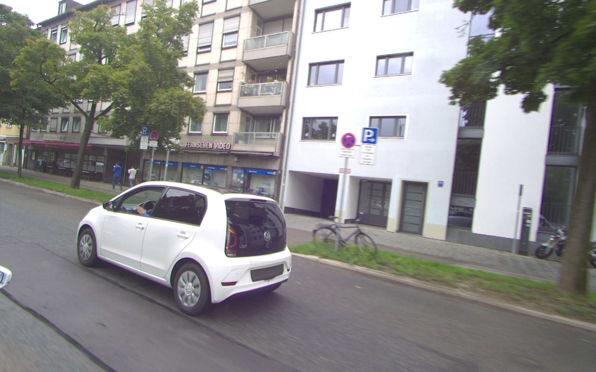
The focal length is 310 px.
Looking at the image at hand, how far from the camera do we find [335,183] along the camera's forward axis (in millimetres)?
22907

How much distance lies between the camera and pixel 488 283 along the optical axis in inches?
254

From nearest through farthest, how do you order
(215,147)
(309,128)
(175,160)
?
(309,128) < (215,147) < (175,160)

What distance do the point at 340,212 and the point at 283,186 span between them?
9144mm

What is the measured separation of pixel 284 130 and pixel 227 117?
17.3 ft

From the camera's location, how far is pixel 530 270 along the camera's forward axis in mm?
8650

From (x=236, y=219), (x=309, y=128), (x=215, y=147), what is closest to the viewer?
(x=236, y=219)

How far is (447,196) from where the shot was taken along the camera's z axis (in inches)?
517

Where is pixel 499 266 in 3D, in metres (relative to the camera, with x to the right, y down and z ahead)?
(5.73, 2.00, 8.78)

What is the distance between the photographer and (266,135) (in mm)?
19585

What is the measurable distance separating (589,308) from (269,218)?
605 centimetres

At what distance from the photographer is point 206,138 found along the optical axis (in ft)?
67.0

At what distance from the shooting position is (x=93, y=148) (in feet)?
89.8

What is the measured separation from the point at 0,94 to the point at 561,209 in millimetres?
31419

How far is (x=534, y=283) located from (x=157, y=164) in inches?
965

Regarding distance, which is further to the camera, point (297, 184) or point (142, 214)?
point (297, 184)

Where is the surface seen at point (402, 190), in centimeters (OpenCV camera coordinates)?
(478, -18, 1425)

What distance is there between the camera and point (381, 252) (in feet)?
26.9

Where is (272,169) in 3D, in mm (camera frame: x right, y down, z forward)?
(-1550, -1390, 17633)

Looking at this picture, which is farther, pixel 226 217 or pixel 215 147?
pixel 215 147

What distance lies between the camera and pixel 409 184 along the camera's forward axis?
47.5 ft

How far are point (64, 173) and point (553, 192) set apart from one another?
36348 millimetres

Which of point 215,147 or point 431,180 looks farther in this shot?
point 215,147
